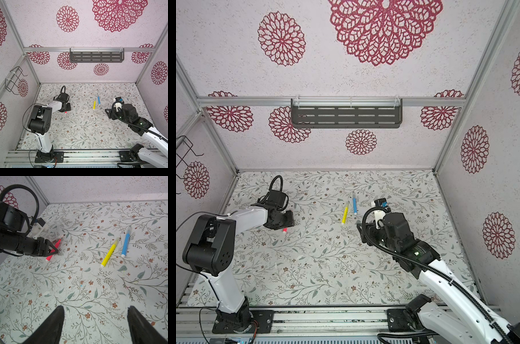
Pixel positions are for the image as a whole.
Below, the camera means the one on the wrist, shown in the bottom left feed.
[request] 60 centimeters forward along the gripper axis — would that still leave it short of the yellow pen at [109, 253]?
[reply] No.
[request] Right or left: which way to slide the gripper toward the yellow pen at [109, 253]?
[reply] Right.
